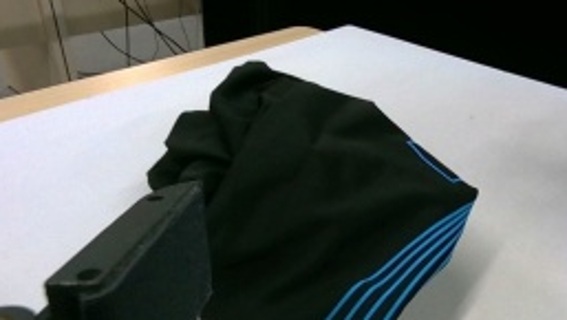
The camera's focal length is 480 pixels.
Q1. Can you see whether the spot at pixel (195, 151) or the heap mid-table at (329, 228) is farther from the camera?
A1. The spot at pixel (195, 151).

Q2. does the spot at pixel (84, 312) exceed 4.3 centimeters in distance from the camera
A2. Yep.

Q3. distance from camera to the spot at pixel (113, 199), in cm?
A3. 34.4 centimeters.

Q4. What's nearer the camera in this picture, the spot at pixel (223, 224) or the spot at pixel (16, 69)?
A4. The spot at pixel (223, 224).

